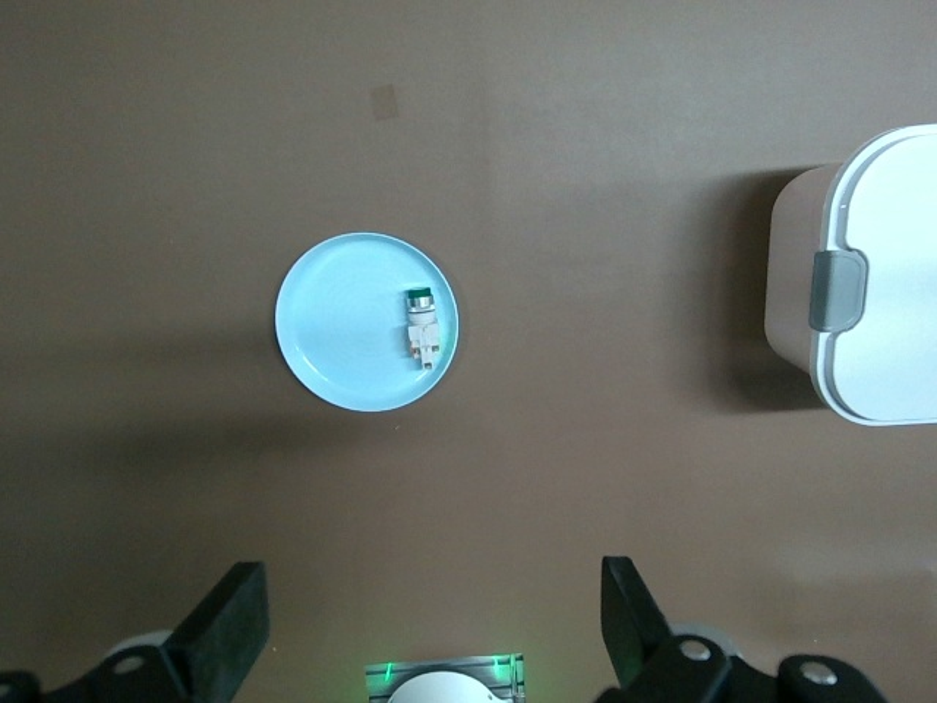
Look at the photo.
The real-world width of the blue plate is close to 7.3 in.
